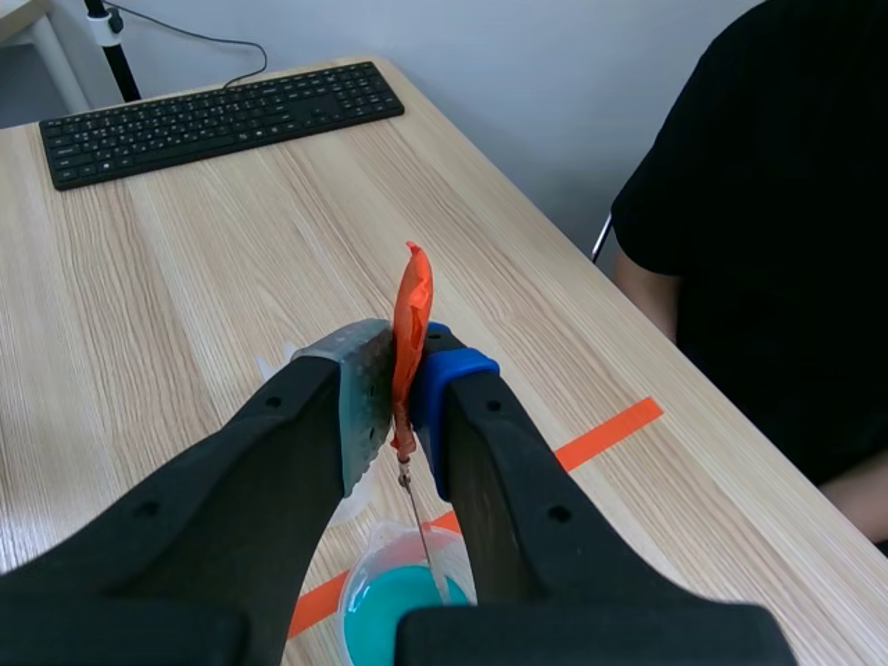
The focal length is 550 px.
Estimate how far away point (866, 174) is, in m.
0.414
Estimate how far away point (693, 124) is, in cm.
52.2
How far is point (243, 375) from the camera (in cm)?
47.3
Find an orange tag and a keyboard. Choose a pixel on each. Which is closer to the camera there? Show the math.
Orange tag: pixel (414, 292), depth ≈ 11.0 cm
Keyboard: pixel (131, 139), depth ≈ 62.7 cm
Compare the depths: 11.0 < 62.7
Answer: orange tag
